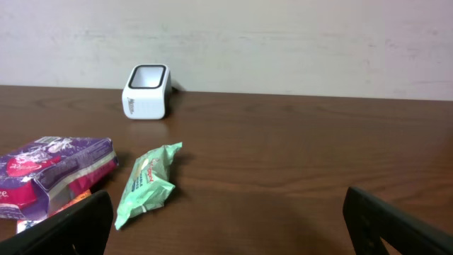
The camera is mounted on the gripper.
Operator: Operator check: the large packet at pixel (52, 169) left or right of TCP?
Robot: left
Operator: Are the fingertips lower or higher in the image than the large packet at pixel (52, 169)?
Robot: lower
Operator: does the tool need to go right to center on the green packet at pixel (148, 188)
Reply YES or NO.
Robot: NO
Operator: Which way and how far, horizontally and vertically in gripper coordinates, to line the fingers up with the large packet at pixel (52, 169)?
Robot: left by 0.190 metres, down by 0.076 metres
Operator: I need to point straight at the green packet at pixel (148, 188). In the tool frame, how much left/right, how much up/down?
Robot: left by 0.087 metres, down by 0.103 metres
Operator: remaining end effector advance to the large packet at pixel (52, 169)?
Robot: 0.135 metres
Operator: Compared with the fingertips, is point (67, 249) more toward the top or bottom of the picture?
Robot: bottom
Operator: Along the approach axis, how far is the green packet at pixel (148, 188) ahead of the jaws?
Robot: 0.137 metres
